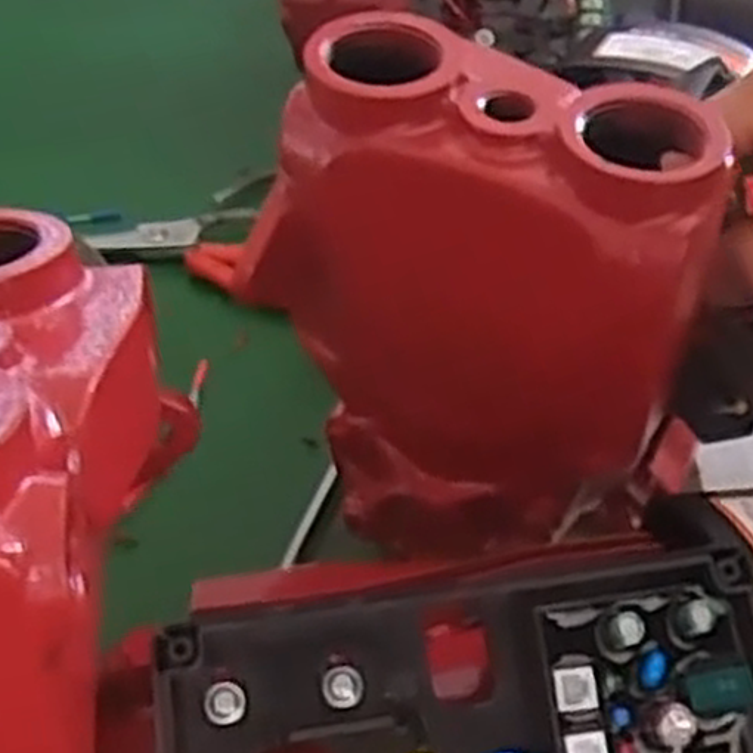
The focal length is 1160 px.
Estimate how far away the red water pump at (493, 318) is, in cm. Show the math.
Opposite edges: (528, 62), (383, 551)
Actual size ≈ 14.8 cm
Apparent size = sqrt((528 - 383)^2 + (551 - 62)^2) = 510 px
Depth = focal length * actual size / apparent size = 1160 * 14.8 / 510 = 33.7 cm
